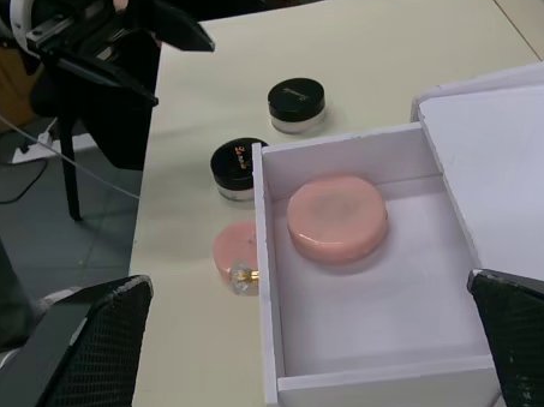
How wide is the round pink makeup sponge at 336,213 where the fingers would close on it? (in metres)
About 0.052 metres.
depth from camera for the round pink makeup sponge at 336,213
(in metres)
About 0.254 metres.
